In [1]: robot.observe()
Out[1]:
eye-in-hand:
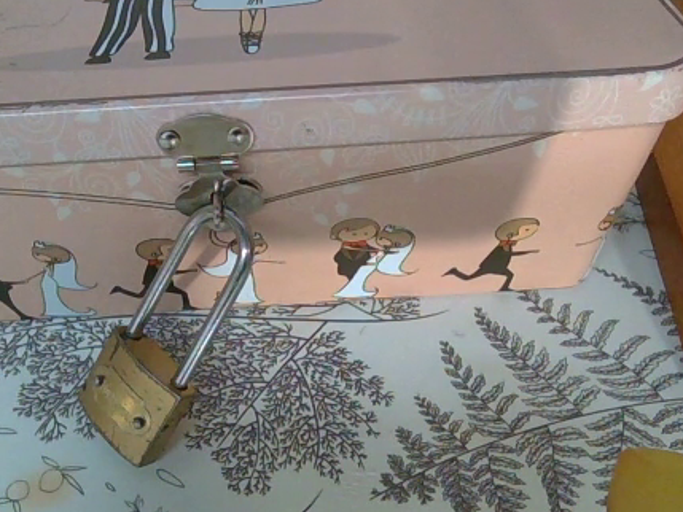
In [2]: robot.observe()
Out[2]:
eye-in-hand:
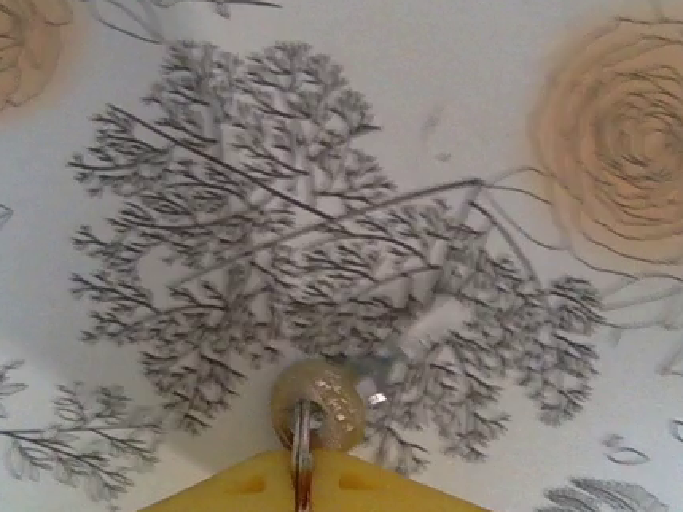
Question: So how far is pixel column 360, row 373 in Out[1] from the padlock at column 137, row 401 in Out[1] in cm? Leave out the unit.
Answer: 6.7

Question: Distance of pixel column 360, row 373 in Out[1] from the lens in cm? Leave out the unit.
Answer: 19.2

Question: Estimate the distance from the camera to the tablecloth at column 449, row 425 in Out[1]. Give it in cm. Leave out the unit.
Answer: 18.2

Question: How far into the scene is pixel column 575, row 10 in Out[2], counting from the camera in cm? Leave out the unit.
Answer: 9.9

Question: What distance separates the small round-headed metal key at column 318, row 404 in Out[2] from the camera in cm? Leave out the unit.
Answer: 9.3

